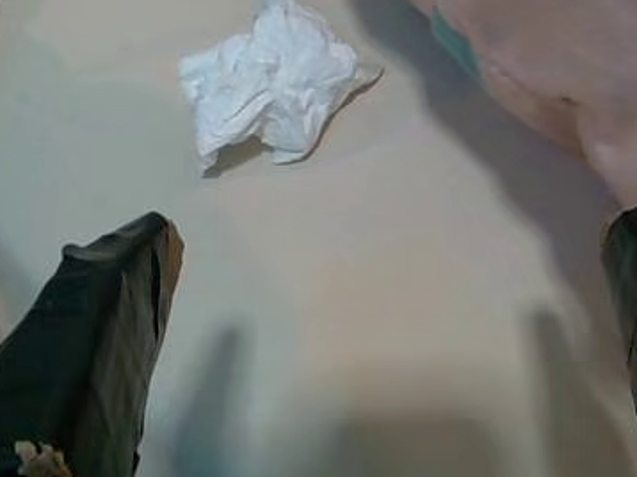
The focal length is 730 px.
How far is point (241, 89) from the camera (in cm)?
21.2
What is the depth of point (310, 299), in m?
0.171
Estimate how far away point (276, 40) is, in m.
0.219
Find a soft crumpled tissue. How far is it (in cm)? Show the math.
Pixel: (271, 79)
Endpoints: (198, 156), (326, 24)
Size in pixels = sqrt((326 - 198)^2 + (156 - 24)^2) = 184 px
Physical size ≈ 5.6 cm
Distance = focal length * physical size / size in pixels = 730 * 5.6 / 184 = 22.2 cm
